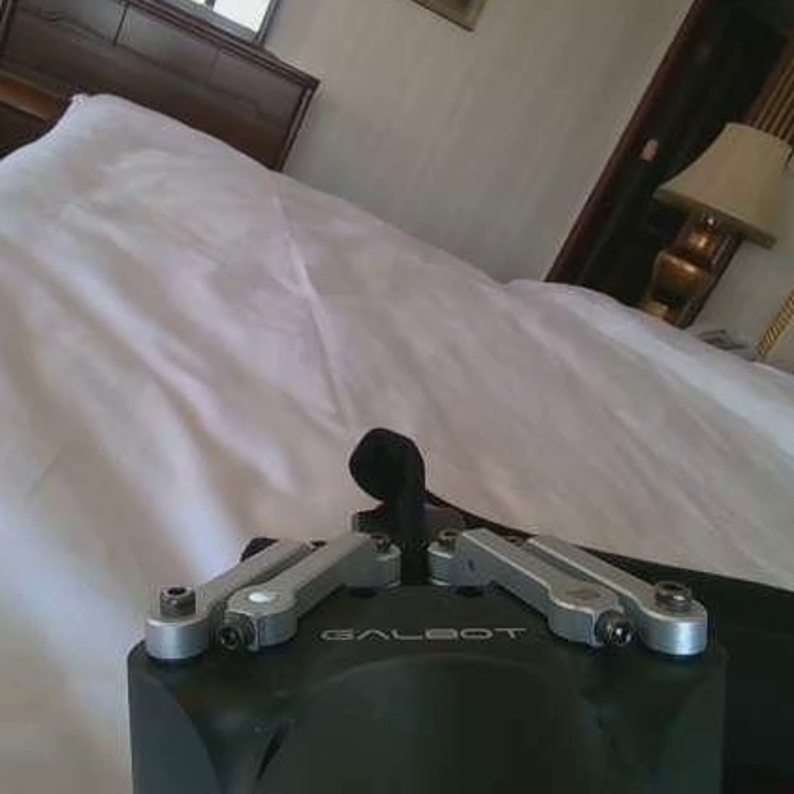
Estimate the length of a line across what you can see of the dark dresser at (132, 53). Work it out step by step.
Actual span ≈ 112.4 cm
Opposite edges: (6, 1), (299, 124)
Span in the image = √((299 − 6)² + (124 − 1)²) = 318 px
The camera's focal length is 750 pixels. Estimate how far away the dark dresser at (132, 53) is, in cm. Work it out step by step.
Depth = focal length × actual span ÷ span in the image = 750 × 112.4 ÷ 318 = 265.1 cm
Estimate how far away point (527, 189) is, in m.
3.75
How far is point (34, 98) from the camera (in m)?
1.44
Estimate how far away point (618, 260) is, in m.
3.80
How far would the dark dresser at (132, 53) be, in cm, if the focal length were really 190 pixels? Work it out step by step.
Depth = focal length × actual span ÷ span in the image = 190 × 112.4 ÷ 318 = 67.2 cm
